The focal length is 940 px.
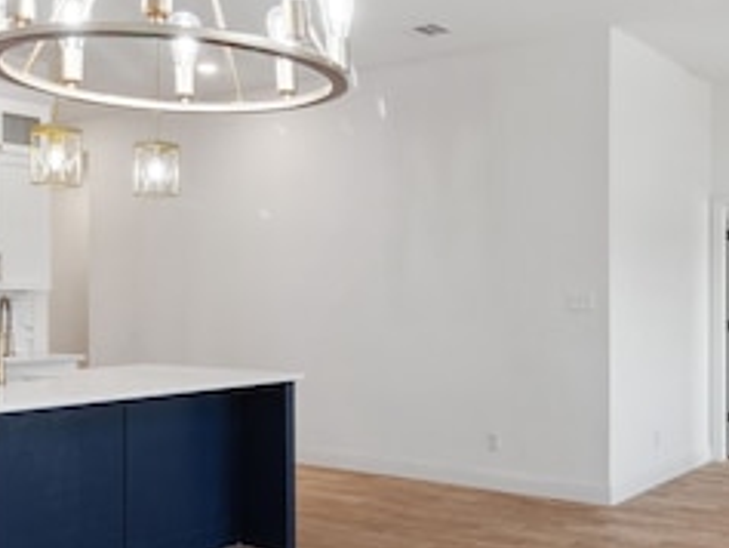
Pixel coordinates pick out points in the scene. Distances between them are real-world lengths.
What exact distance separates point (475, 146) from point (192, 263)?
2.87 metres

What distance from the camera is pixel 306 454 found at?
288 inches

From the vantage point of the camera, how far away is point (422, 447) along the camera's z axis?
6622 mm

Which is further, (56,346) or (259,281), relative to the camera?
(56,346)

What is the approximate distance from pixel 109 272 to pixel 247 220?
5.85ft

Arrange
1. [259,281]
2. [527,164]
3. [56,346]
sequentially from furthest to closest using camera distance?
[56,346] > [259,281] > [527,164]

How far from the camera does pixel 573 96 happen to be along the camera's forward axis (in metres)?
5.96

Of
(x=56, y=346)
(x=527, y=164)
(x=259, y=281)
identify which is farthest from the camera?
(x=56, y=346)

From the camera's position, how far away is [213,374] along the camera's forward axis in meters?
4.83

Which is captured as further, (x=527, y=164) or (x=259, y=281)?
(x=259, y=281)

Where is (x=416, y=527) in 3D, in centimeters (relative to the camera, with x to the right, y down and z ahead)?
(31, 145, 527)

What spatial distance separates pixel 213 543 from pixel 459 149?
315 centimetres

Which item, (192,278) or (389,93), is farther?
(192,278)

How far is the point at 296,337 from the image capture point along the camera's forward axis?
7.39 meters

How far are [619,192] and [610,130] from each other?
0.39 metres

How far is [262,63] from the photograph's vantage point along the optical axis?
6.99 meters

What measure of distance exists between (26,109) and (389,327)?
9.43ft

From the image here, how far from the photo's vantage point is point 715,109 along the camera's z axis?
7252mm

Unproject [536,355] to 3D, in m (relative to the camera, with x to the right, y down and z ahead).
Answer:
(1.14, 0.54, 6.07)

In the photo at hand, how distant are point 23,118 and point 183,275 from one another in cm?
198

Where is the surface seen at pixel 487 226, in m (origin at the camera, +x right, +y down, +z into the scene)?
(0.85, -0.31, 6.34)

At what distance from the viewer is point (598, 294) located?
5785mm

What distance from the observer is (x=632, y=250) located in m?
6.02
